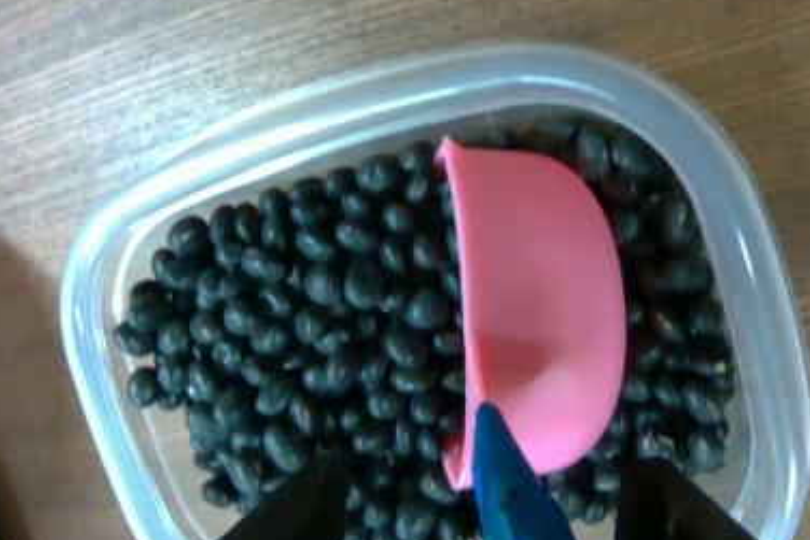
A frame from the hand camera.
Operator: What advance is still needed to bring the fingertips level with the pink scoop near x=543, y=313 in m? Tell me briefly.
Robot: Approximately 0.041 m.
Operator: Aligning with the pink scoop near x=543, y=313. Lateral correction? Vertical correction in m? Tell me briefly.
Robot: Jog 0.009 m to the right and 0.003 m up.
